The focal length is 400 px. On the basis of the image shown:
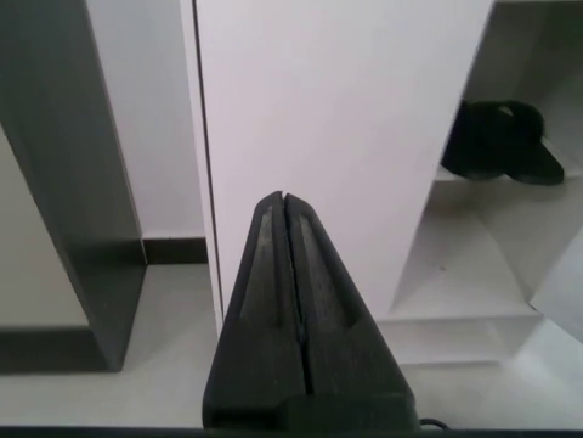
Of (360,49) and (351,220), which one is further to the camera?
(351,220)

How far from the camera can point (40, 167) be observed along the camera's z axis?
1.315ft

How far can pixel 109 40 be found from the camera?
55.6 cm

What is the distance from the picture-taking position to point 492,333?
69.9 centimetres

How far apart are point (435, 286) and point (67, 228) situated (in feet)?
1.719

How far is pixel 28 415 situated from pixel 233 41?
613mm

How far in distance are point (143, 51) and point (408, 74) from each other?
393 mm

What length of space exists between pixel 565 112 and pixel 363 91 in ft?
1.135

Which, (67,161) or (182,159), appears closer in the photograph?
(67,161)

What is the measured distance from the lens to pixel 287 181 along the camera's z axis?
419 mm

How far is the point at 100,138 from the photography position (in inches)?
22.35

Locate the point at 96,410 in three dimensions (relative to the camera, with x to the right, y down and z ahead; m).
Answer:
(-0.298, 0.292, 0.589)

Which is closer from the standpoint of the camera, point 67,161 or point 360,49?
point 360,49

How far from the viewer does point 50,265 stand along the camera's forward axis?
460 millimetres

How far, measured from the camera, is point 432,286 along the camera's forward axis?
0.642 meters

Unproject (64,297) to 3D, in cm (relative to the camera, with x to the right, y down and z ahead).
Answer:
(-29.4, 10.1, 49.8)

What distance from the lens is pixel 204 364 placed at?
66.2 centimetres

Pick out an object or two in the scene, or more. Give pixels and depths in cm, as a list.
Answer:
- shelf (496,196): 71.3 cm
